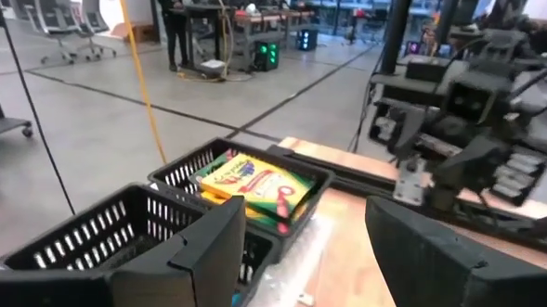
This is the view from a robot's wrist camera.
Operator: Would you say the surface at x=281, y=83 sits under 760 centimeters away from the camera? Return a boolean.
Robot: True
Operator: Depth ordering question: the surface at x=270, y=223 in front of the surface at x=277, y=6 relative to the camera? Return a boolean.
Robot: True
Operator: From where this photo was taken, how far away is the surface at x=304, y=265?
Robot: 27 centimeters
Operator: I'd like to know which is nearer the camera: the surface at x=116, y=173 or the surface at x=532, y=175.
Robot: The surface at x=532, y=175
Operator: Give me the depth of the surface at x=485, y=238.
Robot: 51 centimeters
